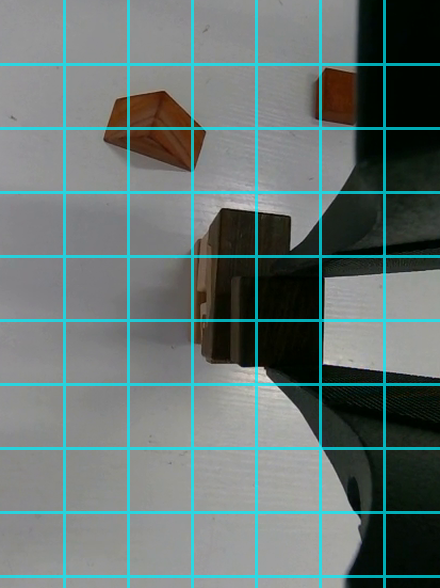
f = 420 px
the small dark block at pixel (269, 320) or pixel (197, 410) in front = small dark block at pixel (269, 320)
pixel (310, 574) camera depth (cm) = 26.5
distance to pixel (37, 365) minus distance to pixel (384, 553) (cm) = 20.4
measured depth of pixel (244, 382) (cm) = 26.6
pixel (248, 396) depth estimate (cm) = 26.6
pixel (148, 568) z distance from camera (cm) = 24.7
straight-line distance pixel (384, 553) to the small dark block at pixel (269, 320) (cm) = 10.1
